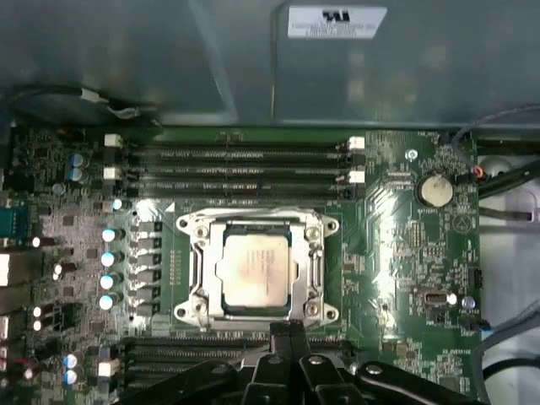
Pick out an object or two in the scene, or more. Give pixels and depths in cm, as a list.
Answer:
- board (405, 253): 21.3 cm
- cpu (256, 269): 20.4 cm
- cover (319, 262): 20.7 cm

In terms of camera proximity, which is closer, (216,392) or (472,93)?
(216,392)

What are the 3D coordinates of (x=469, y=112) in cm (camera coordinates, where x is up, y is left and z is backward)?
(5.3, -11.5, -18.9)

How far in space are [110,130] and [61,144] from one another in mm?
33

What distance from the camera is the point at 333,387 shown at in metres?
0.092

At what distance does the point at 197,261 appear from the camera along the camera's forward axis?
0.207 m

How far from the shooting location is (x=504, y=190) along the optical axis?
0.225 m

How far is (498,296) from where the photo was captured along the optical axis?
0.226m

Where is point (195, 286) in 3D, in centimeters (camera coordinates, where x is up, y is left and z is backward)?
(-5.0, 4.5, -20.6)

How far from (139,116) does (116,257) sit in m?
0.089

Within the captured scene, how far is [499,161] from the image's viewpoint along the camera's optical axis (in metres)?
0.231

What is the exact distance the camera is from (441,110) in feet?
0.611

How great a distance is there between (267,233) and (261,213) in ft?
0.043

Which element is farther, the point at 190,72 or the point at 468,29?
the point at 190,72

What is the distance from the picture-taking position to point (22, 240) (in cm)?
21.2

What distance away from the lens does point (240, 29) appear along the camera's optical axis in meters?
0.114

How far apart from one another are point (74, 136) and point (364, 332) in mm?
224

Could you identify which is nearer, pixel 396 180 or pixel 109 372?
pixel 109 372
